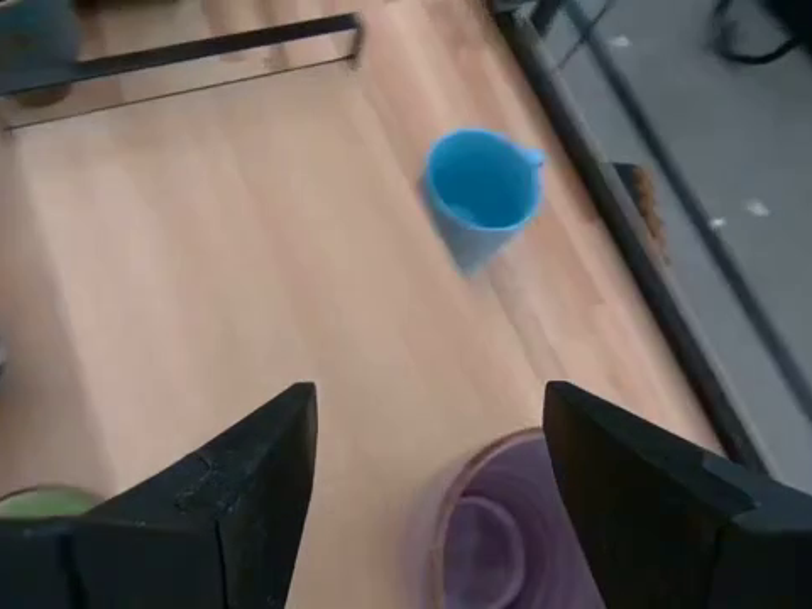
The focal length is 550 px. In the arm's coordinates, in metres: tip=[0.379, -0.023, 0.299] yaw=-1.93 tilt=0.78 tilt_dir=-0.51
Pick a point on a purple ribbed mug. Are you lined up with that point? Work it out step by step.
Purple ribbed mug: at (511, 526)
Where the gripper would land if lowered straight down: (355, 484)
Offset right in the picture: about 0.073 m
Offset up in the picture: about -0.018 m
Picture right, in the arm's axes = (cos(yaw), sin(yaw)) = (cos(-1.93), sin(-1.93)) = (-0.352, -0.936)
Picture up, in the arm's axes = (-sin(yaw), cos(yaw)) = (0.936, -0.352)
Move = offset right * picture right + offset up * picture up = 0.073 * (-0.352, -0.936) + (-0.018) * (0.936, -0.352) = (-0.043, -0.062) m
Target = tip + move = (0.379, -0.023) + (-0.043, -0.062) = (0.336, -0.085) m
Length of the move = sqrt((-0.043)^2 + (-0.062)^2) = 0.075 m
Lined up (within 0.02 m)? 0.075 >= 0.02, so no
